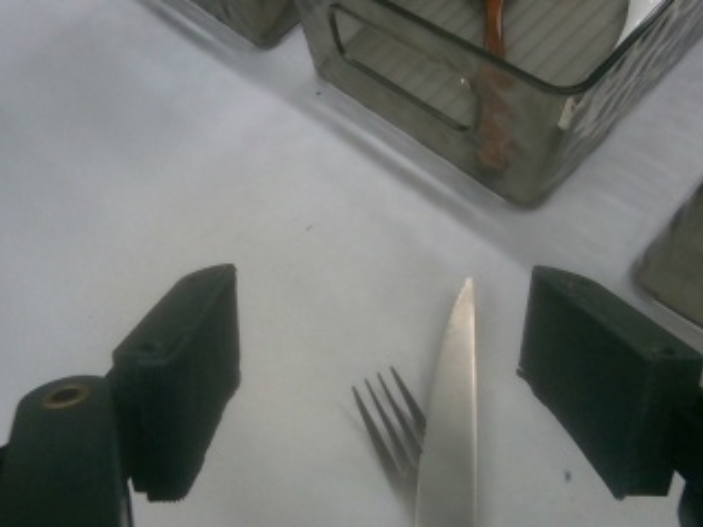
**Question:** What distance separates pixel [605, 196] from the camera, in m? Just the number.
**Answer:** 0.218

**Question:** Can you tell how much farther the camera is from the knife at [449, 405] than from pixel [512, 77], in m? Just the number.
**Answer:** 0.028

**Question:** Now determine: pixel [550, 146] or pixel [126, 295], which is farther from the camera?
**Answer:** pixel [126, 295]

